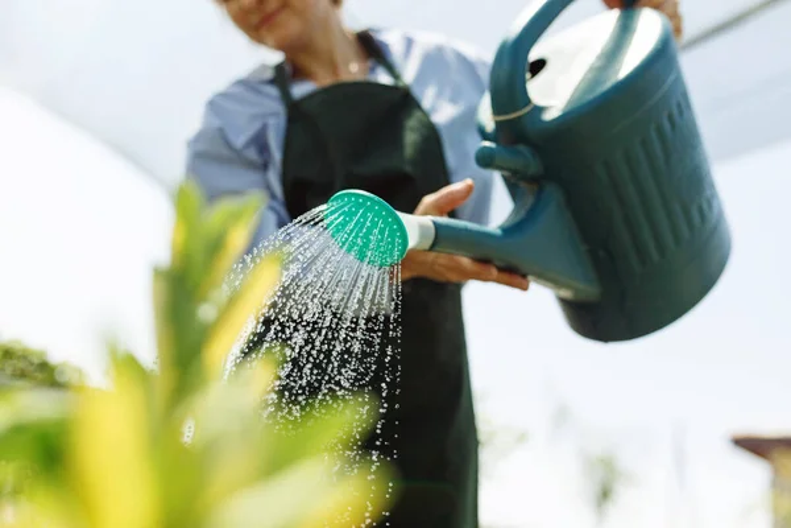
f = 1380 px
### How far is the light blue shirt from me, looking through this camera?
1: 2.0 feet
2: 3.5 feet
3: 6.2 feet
3

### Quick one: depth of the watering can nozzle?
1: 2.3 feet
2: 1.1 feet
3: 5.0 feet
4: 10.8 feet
3

